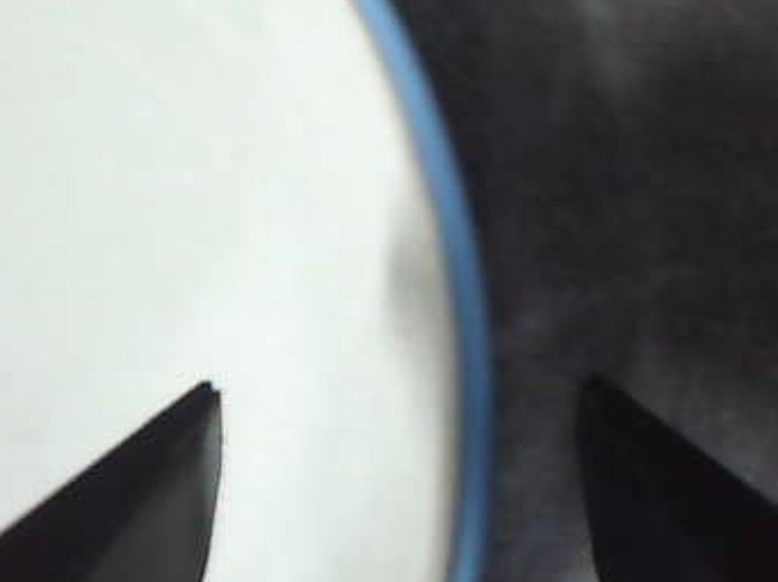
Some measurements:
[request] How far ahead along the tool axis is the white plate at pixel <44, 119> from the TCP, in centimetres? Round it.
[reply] 6 cm.
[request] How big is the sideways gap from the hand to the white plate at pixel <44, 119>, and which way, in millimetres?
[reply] 61 mm to the left.
